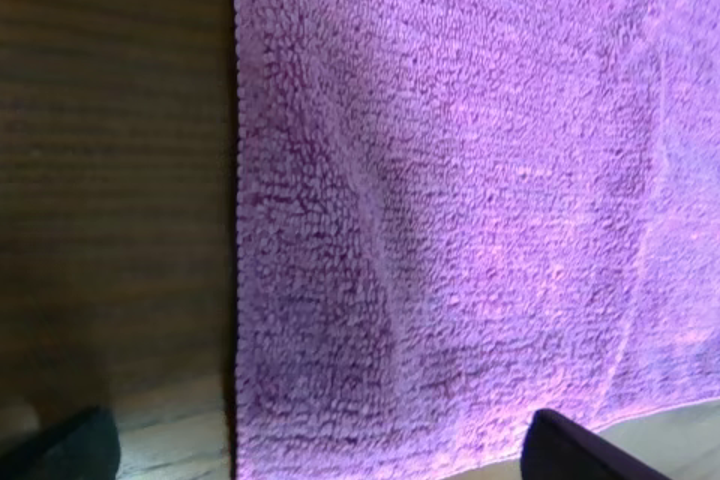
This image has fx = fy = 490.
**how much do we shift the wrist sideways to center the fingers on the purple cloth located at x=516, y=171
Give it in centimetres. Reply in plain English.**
The left/right displacement of the purple cloth located at x=516, y=171 relative to the tool tip is 6.2 centimetres right.

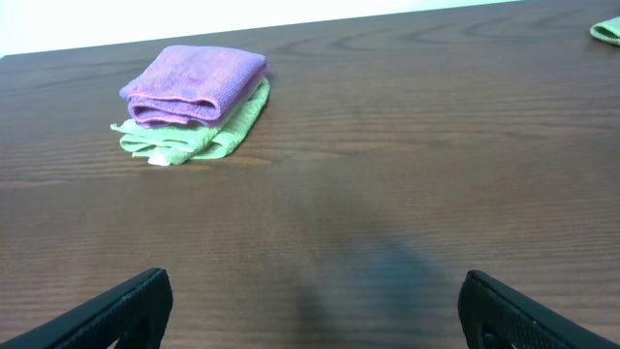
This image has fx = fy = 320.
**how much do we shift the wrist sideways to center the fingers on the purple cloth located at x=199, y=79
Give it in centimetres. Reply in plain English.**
The left/right displacement of the purple cloth located at x=199, y=79 relative to the tool tip is 11.5 centimetres left.

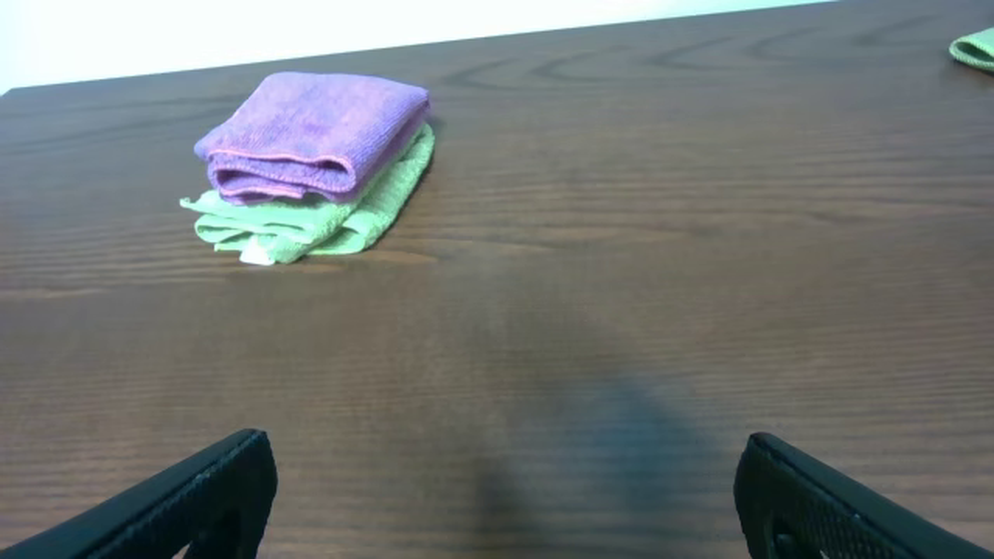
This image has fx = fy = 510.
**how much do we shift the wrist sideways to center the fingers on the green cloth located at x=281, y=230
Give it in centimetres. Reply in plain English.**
The left/right displacement of the green cloth located at x=281, y=230 relative to the tool tip is 13.7 centimetres left.

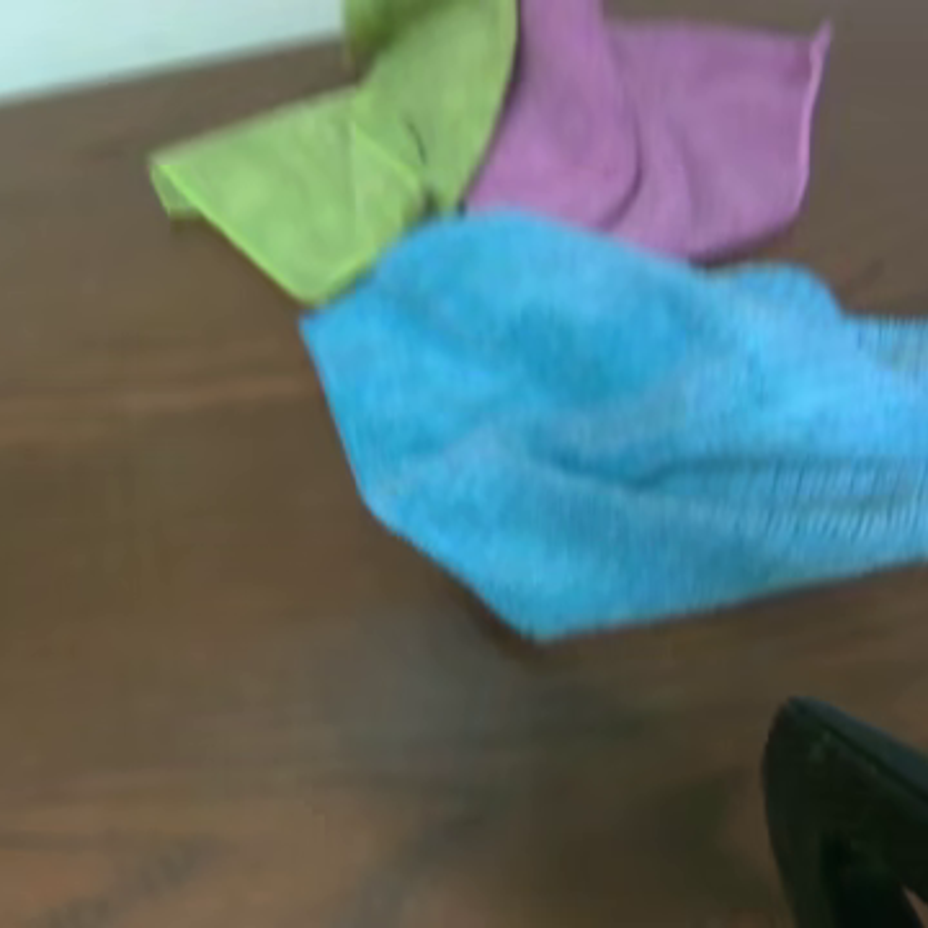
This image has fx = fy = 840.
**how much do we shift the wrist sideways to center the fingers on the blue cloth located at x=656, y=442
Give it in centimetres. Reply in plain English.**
The left/right displacement of the blue cloth located at x=656, y=442 relative to the tool tip is 10.3 centimetres right.

